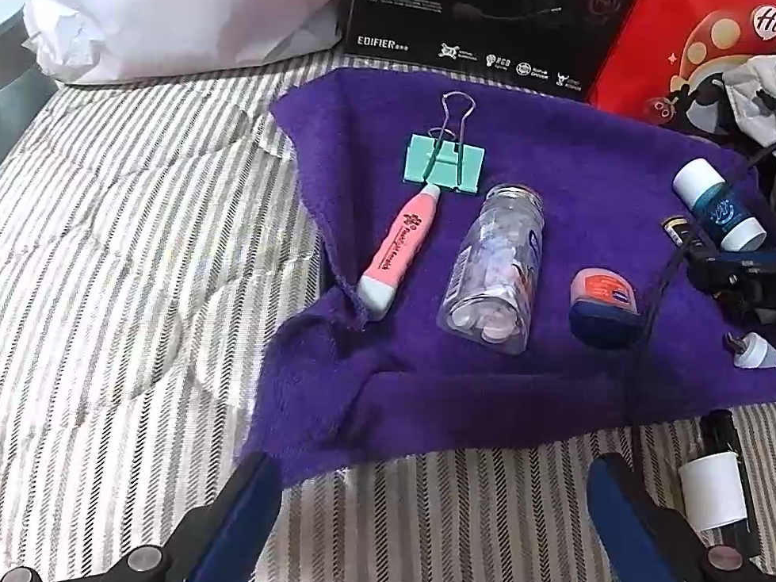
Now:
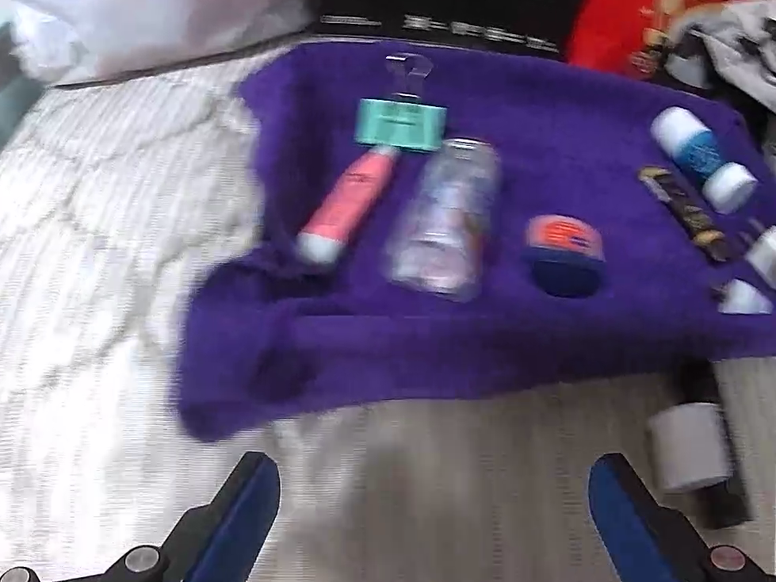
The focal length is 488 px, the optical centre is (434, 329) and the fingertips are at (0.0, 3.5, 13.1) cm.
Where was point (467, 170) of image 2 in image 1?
[517, 219]
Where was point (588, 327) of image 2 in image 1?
[625, 380]
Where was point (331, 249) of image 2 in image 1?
[388, 295]
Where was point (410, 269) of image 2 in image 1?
[465, 320]
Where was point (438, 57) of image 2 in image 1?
[478, 95]
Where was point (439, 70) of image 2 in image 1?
[480, 108]
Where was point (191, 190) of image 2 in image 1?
[224, 216]
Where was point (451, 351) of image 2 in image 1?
[506, 406]
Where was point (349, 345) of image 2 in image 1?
[422, 402]
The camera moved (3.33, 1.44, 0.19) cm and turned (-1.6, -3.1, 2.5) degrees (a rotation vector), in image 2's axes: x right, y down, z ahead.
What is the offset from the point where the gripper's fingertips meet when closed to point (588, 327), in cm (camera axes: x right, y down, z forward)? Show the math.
Match in image 1: (625, 380)
Lens distortion: too large to triangulate
Estimated depth ≈ 17.3 cm
Right of the camera ≈ 5.7 cm
Down from the camera ≈ -0.1 cm
Offset = (right, down, depth) - fingertips = (5.7, -0.1, 17.3) - (0.0, 3.5, 13.1) = (5.7, -3.6, 4.2) cm
Between the fingers? no
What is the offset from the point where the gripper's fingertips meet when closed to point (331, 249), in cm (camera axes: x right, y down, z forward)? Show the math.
Match in image 1: (388, 295)
Lens distortion: small
Without the rotation = (388, 295) rotated by (1.6, 3.1, -2.5) degrees = (413, 283)
Shift in x = 413 - 331 = 82 px
Pixels from centre = 413 - 434 = -21 px
Depth = (focal length × move right - pixels from centre × move ahead) / shift = (488 × 3.33 - (-21) × 0.19) / 82 = (1625.04 - (-3.99)) / 82 = 1629.03 / 82 = 19.9 cm
Right of the camera ≈ -4.3 cm
Down from the camera ≈ -3.4 cm
Offset = (right, down, depth) - fingertips = (-4.3, -3.4, 19.9) - (0.0, 3.5, 13.1) = (-4.3, -6.9, 6.8) cm
Between the fingers? no
